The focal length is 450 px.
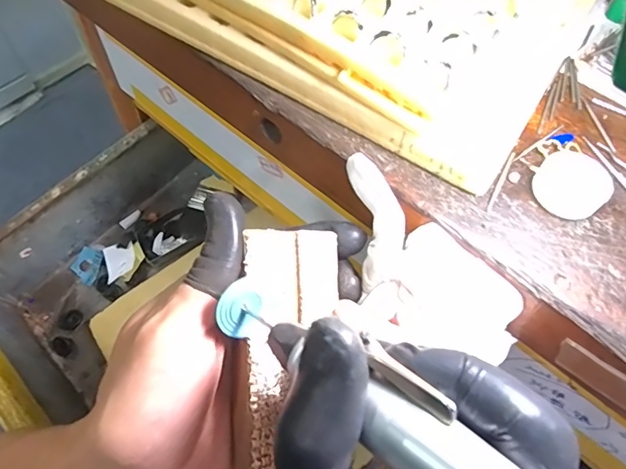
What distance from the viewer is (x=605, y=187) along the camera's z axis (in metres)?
0.20

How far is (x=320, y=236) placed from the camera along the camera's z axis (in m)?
0.22

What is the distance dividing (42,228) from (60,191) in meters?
0.04

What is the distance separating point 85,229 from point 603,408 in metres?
0.47

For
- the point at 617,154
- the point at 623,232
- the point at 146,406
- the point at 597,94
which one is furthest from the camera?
the point at 597,94

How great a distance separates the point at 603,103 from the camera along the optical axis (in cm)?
25.1

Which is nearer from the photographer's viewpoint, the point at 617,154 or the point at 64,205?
the point at 617,154

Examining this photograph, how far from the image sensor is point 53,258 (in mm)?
472

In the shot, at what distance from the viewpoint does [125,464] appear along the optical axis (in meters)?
0.17

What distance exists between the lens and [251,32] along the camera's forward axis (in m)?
0.24

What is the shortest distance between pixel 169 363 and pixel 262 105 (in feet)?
0.47

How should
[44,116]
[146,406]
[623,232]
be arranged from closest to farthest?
1. [146,406]
2. [623,232]
3. [44,116]

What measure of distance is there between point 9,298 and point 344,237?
39.8 cm

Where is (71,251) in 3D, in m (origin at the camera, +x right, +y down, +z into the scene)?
(-0.250, 0.018, 0.482)

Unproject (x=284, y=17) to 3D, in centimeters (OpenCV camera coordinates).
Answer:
(-1.4, -10.8, 22.6)

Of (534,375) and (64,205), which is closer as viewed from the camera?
(534,375)

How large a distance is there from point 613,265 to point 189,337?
18.7cm

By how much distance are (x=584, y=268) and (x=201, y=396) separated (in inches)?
6.83

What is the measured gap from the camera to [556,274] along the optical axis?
7.63 inches

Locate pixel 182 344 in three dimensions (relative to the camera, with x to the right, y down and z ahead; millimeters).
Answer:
(-51, 44, 180)

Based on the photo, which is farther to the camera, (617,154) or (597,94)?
(597,94)

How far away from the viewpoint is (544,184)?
214 millimetres

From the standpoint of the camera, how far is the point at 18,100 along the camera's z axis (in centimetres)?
141.5
